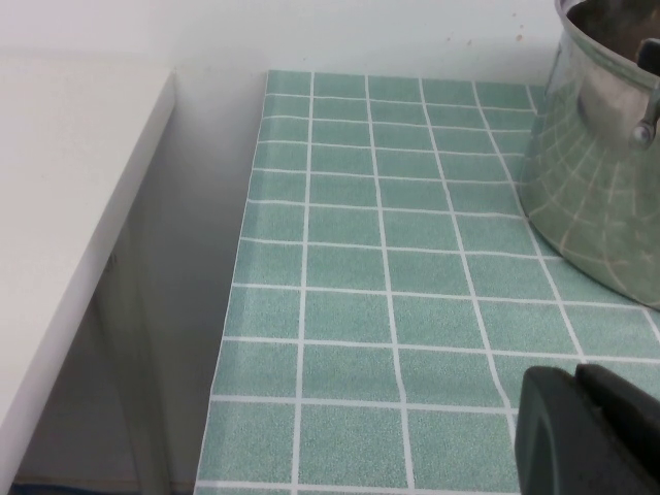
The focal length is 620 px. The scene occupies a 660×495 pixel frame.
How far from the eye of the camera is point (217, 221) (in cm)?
68.8

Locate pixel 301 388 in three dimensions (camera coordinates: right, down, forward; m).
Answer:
(-0.012, 0.064, 0.300)

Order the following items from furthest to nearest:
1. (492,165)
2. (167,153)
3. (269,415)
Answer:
(167,153)
(492,165)
(269,415)

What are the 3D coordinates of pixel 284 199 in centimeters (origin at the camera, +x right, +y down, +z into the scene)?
(-2.9, -3.8, 42.1)

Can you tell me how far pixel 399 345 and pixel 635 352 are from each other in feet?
0.413

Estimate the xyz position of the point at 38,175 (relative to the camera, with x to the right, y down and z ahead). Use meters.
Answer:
(-0.200, -0.056, 0.437)

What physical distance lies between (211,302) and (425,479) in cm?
53.3

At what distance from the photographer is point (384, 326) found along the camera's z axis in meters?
0.335

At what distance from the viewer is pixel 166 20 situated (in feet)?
1.834

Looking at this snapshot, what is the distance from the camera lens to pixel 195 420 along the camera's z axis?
0.918 metres

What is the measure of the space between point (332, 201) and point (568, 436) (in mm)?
346

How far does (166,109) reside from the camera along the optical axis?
0.566 m

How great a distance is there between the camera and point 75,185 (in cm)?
43.1

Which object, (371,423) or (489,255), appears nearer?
(371,423)

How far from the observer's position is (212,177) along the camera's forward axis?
65.4 centimetres

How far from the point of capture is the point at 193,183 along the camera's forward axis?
65.9cm

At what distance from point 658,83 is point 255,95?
385mm

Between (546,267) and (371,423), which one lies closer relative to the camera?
(371,423)

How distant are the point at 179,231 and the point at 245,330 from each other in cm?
39.8

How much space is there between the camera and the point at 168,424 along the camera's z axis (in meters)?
0.926

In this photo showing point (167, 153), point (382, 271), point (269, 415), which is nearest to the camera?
point (269, 415)

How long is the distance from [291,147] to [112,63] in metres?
0.224

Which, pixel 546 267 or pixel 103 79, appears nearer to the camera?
pixel 546 267
